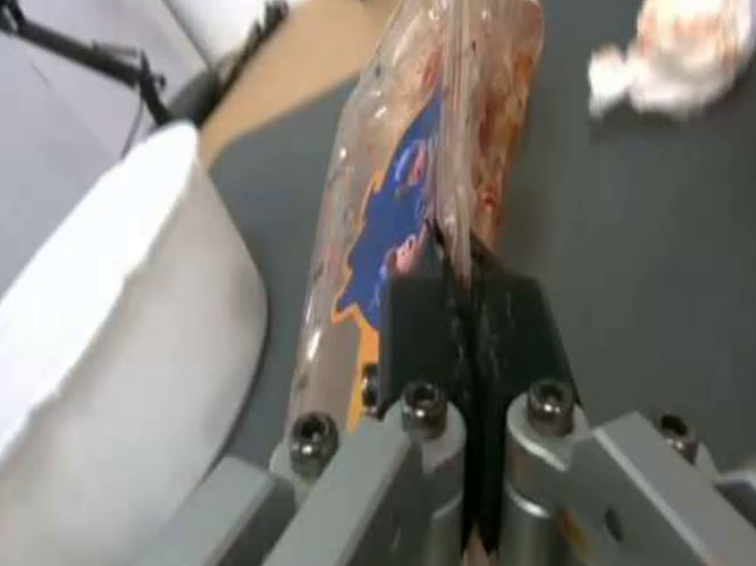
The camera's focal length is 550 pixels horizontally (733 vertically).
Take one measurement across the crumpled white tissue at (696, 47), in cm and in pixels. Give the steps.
True span ≈ 5.5 cm
Edge pixels: (640, 6), (737, 77)
Span in the image = √((737 − 640)² + (77 − 6)²) = 120 px
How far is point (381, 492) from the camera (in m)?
0.07
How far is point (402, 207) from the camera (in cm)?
16.4
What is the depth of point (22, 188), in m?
0.93
